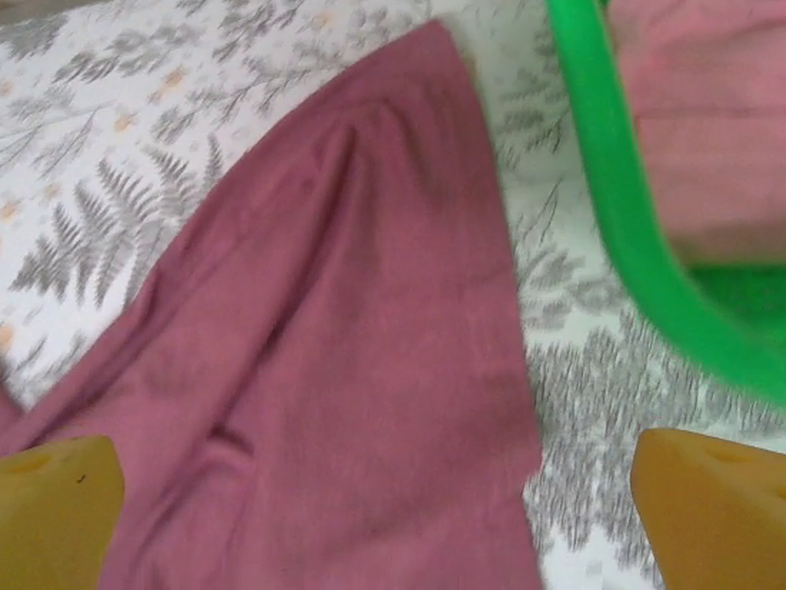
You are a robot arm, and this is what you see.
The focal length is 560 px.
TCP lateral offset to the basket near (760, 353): Right by 9.8 cm
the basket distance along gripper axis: 4.5 cm
